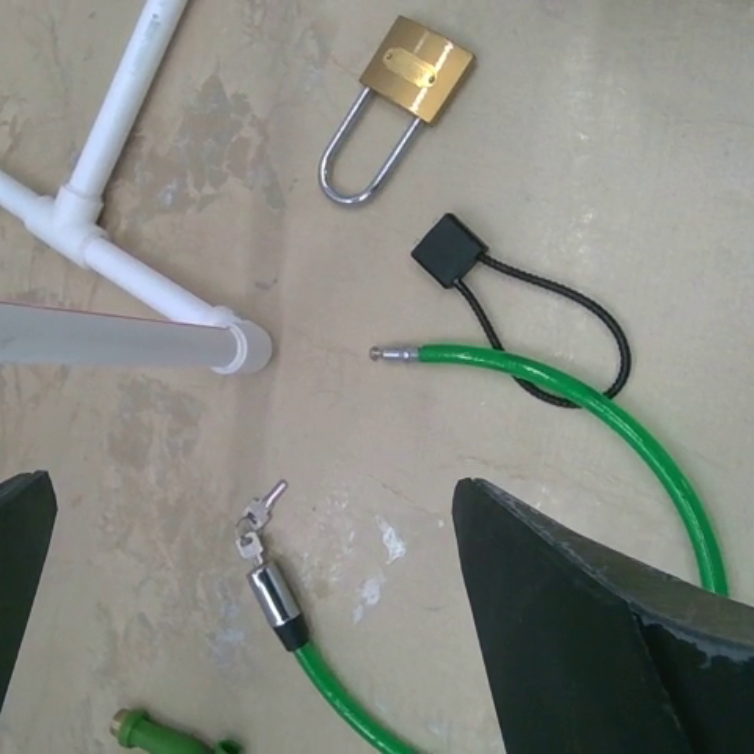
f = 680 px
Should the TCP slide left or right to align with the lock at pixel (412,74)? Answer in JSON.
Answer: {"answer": "right"}
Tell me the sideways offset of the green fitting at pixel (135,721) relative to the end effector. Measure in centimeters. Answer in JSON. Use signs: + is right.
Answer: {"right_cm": -10.6}
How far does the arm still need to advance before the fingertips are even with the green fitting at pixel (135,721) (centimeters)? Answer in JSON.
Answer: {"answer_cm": 6.6}
